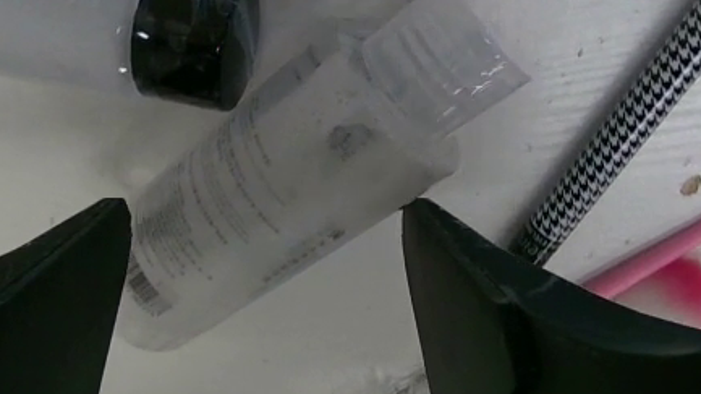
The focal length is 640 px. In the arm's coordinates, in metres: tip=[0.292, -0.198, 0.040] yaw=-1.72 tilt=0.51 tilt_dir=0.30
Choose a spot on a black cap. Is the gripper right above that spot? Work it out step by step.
Black cap: pixel (195, 38)
Spot straight below the gripper: (261, 211)
Gap right in the picture ≈ -0.012 m
Gap up in the picture ≈ 0.043 m
Picture right, in the arm's axes = (cos(yaw), sin(yaw)) = (cos(-1.72), sin(-1.72)) = (-0.149, -0.989)
Picture up, in the arm's axes = (-sin(yaw), cos(yaw)) = (0.989, -0.149)
Move = gap right · picture right + gap up · picture up = -0.012 · (-0.149, -0.989) + 0.043 · (0.989, -0.149) = (0.044, 0.005) m
New position = tip + move = (0.292, -0.198) + (0.044, 0.005) = (0.336, -0.193) m
Length of the move = √(0.044² + 0.005²) = 0.044 m
Lined up (within 0.02 m)? 0.044 ≥ 0.02, so no
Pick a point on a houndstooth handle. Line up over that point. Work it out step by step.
Houndstooth handle: pixel (671, 77)
Spot straight below the gripper: (261, 211)
Gap right in the picture ≈ 0.085 m
Gap up in the picture ≈ 0.034 m
Picture right, in the arm's axes = (cos(yaw), sin(yaw)) = (cos(-1.72), sin(-1.72)) = (-0.149, -0.989)
Picture up, in the arm's axes = (-sin(yaw), cos(yaw)) = (0.989, -0.149)
Move = gap right · picture right + gap up · picture up = 0.085 · (-0.149, -0.989) + 0.034 · (0.989, -0.149) = (0.021, -0.089) m
New position = tip + move = (0.292, -0.198) + (0.021, -0.089) = (0.313, -0.287) m
Length of the move = √(0.021² + (-0.089)²) = 0.091 m
Lined up to begin with (within 0.02 m)? 0.091 ≥ 0.02, so no
